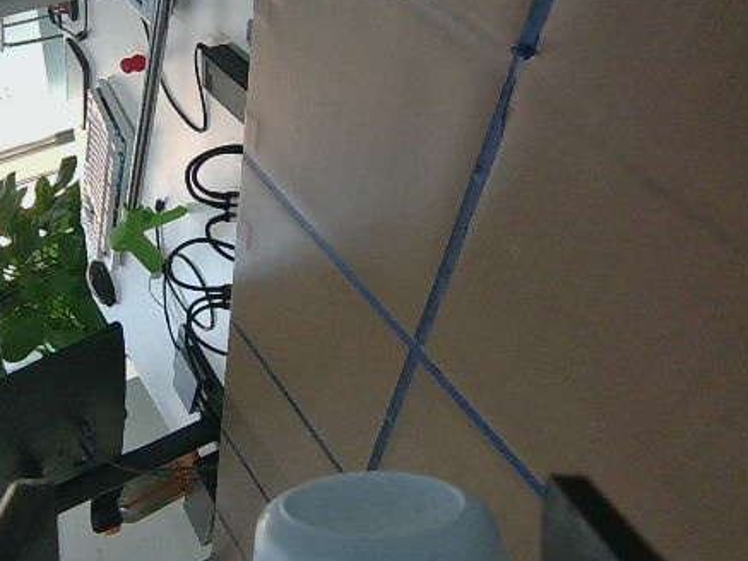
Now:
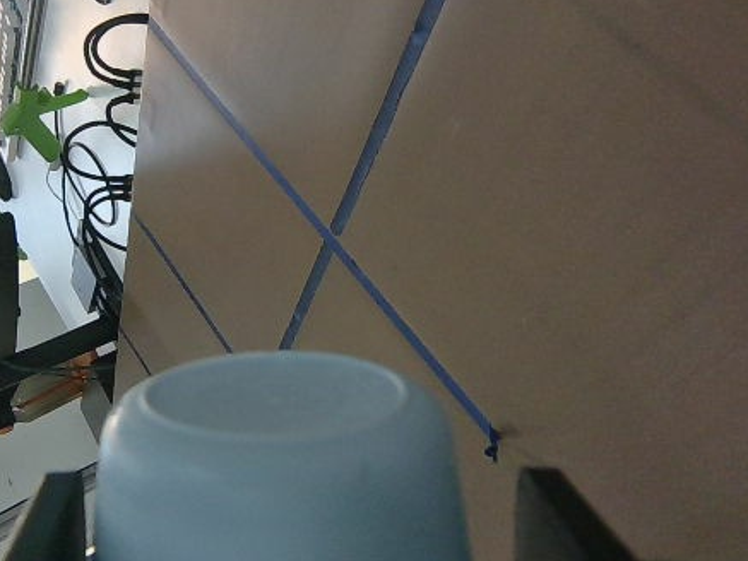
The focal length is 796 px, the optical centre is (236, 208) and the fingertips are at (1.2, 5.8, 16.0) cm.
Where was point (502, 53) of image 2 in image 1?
[550, 192]
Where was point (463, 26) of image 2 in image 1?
[515, 168]
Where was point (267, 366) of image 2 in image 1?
[368, 484]
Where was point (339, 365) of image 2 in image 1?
[419, 482]
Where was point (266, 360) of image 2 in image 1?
[367, 478]
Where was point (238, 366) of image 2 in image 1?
[348, 483]
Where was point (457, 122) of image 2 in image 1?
[518, 248]
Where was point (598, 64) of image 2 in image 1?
[631, 202]
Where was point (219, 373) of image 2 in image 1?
[335, 489]
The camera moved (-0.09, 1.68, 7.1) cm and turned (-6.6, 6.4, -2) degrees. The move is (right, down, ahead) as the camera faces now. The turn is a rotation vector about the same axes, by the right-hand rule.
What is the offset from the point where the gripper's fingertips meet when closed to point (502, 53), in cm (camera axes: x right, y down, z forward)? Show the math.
Match in image 1: (550, 192)
Lens distortion: small
With the camera's turn undone = (550, 192) rotated by (6.6, -6.4, 2) degrees = (455, 111)
Disparity in y = 111 − 53 = 58 px
Pixels from centre = 111 − 208 = -97 px
Depth = (focal length × move down − pixels from centre × move ahead) / disparity = (796 × 1.68 − (-97) × 7.1) / 58 = (1337.28 − (-688.7)) / 58 = 2025.98 / 58 = 34.9 cm
Right of the camera = (x − centre x) × depth / focal length = (502 − 236) × 34.9 / 796 = 11.7 cm
Down from the camera = (y − centre y) × depth / focal length = (53 − 208) × 34.9 / 796 = -6.8 cm
Offset = (right, down, depth) − fingertips = (11.7, -6.8, 34.9) − (1.2, 5.8, 16.0) = (10.5, -12.6, 18.9) cm
Would closing now pinch that exact spot? no
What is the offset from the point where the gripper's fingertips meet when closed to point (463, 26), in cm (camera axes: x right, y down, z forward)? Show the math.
Match in image 1: (515, 168)
Lens distortion: small
With the camera's turn undone = (515, 168) rotated by (6.6, -6.4, 2) degrees = (424, 86)
Disparity in y = 86 − 26 = 60 px
Pixels from centre = 86 − 208 = -122 px
Depth = (focal length × move down − pixels from centre × move ahead) / disparity = (796 × 1.68 − (-122) × 7.1) / 60 = (1337.28 − (-866.2)) / 60 = 2203.48 / 60 = 36.7 cm
Right of the camera = (x − centre x) × depth / focal length = (463 − 236) × 36.7 / 796 = 10.5 cm
Down from the camera = (y − centre y) × depth / focal length = (26 − 208) × 36.7 / 796 = -8.4 cm
Offset = (right, down, depth) − fingertips = (10.5, -8.4, 36.7) − (1.2, 5.8, 16.0) = (9.3, -14.2, 20.7) cm
Would closing now pinch that exact spot? no
